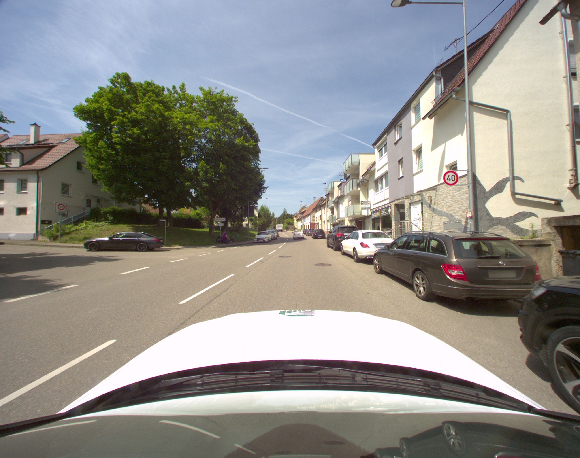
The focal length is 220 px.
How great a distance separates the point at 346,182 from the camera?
102 ft

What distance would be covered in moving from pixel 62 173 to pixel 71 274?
2111 centimetres

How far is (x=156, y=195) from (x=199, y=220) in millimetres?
16408

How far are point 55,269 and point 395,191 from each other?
18.5 meters

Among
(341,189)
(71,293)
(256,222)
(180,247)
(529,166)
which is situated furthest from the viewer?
(256,222)

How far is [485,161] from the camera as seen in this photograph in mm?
8472

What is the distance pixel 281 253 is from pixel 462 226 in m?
9.86

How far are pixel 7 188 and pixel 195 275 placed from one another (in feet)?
88.3

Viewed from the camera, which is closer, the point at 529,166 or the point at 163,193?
the point at 529,166

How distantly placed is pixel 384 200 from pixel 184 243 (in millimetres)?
19089

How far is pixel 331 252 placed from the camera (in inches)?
562

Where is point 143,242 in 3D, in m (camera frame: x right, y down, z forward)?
(-11.48, 1.15, 16.55)

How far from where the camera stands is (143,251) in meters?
16.6

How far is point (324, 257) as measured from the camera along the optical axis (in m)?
12.0

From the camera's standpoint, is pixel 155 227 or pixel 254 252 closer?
pixel 254 252

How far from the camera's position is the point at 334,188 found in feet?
119

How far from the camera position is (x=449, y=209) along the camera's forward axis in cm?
975

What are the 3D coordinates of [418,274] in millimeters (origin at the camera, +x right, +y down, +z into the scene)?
(2663, 997, 4649)

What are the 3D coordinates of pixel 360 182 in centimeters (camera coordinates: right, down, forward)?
(710, -479, 2316)

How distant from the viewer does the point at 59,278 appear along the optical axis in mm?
7590

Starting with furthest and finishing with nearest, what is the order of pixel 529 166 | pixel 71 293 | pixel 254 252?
pixel 254 252 > pixel 529 166 > pixel 71 293

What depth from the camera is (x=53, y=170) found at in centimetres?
2088

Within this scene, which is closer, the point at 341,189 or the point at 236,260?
the point at 236,260
